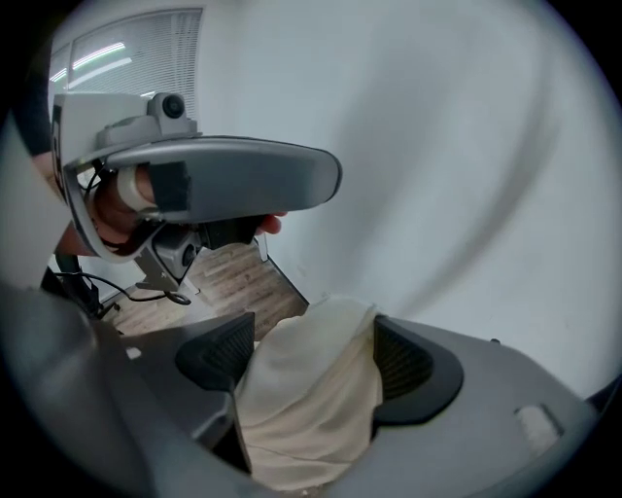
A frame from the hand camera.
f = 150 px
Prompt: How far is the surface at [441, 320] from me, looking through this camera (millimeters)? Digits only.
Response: 351

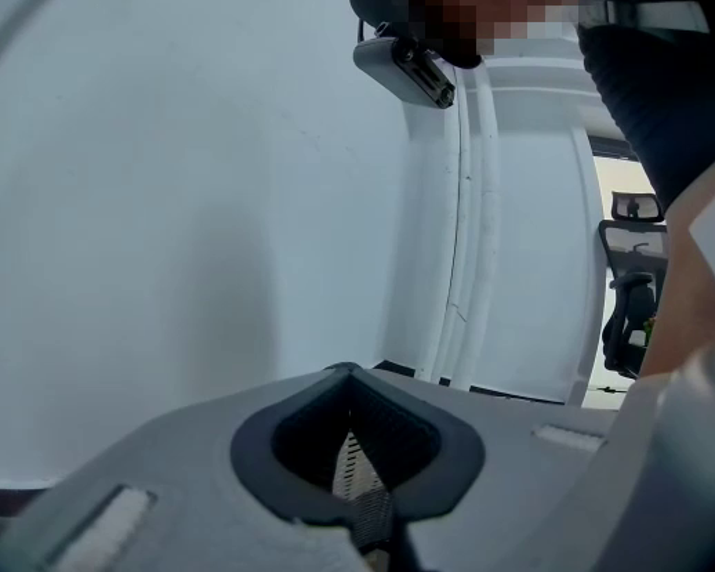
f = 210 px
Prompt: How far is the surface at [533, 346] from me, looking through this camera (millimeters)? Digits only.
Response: 911

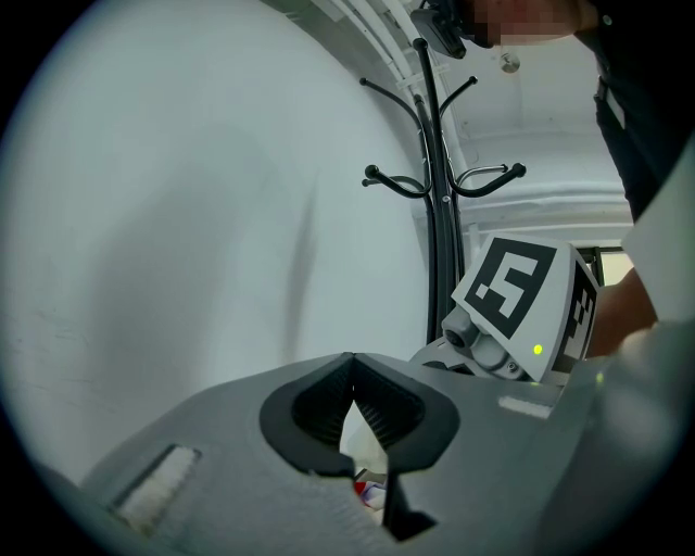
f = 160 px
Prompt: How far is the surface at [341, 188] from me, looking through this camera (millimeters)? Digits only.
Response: 615

